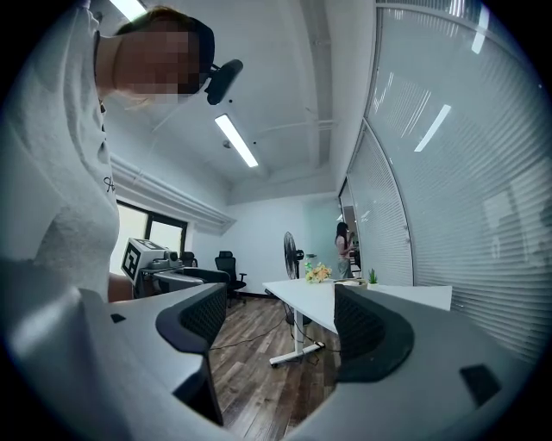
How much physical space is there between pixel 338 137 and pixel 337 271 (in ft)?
8.875

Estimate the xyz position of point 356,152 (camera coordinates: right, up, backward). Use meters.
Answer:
(1.119, 0.952, -1.542)

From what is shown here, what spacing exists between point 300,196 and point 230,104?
246.4cm

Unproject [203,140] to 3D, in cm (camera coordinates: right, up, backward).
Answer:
(-158.3, 172.3, -233.3)

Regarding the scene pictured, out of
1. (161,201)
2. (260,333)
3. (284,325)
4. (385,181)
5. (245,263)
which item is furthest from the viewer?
(245,263)

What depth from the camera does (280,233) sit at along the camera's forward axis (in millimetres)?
3078

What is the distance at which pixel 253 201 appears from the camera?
11.636 ft

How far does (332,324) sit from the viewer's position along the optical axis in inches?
14.63

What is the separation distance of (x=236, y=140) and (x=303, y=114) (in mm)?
1369

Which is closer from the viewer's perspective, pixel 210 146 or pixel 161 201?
pixel 161 201

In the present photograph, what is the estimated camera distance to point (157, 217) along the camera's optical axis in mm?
2028

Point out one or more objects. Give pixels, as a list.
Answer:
- person (343, 242)

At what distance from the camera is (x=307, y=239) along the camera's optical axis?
2883 millimetres

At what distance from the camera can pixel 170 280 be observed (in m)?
0.130

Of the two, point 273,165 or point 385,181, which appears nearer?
point 385,181

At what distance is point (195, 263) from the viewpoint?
246.6cm

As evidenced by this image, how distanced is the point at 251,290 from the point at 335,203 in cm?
289.6

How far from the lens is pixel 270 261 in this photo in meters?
2.972
